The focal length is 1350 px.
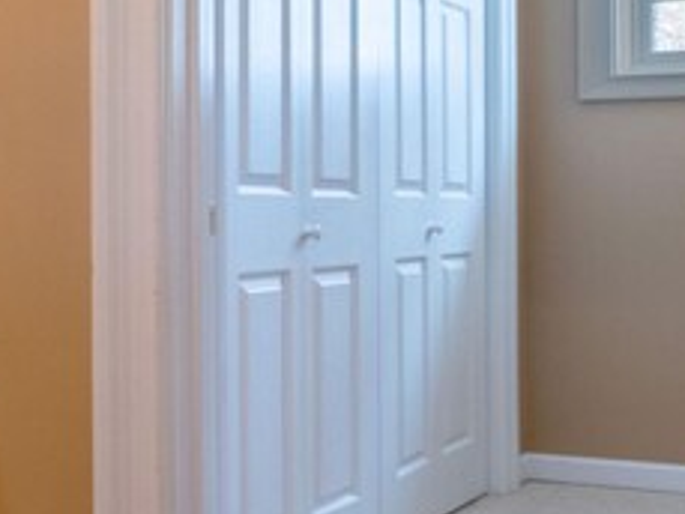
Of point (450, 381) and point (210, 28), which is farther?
point (450, 381)

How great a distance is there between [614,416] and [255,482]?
1.86 meters

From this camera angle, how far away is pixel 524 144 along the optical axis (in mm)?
4363

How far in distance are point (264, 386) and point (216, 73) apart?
26.2 inches

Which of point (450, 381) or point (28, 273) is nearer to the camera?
point (28, 273)

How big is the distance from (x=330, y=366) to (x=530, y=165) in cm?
153

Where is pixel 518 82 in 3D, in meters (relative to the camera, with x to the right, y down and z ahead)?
(0.55, -0.56, 4.34)

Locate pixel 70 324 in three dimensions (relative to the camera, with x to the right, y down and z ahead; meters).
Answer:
(-0.43, 0.11, 2.10)

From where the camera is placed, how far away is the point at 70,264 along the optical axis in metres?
2.10

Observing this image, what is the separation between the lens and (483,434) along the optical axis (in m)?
4.16

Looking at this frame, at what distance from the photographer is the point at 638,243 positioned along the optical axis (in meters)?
4.24

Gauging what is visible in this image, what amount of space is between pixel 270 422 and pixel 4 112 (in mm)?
958

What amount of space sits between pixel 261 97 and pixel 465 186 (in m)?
1.35

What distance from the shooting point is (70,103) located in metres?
2.09

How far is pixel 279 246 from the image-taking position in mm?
2817

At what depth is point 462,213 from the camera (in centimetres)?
394

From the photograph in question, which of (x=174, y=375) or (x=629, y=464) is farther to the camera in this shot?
(x=629, y=464)

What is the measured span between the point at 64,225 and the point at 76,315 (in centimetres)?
14

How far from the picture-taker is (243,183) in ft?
8.73

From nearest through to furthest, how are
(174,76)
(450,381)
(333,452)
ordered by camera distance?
(174,76), (333,452), (450,381)

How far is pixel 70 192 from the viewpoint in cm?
209

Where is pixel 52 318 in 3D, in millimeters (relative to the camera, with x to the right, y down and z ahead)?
(-461, 98, 2113)

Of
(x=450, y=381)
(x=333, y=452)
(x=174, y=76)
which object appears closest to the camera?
(x=174, y=76)
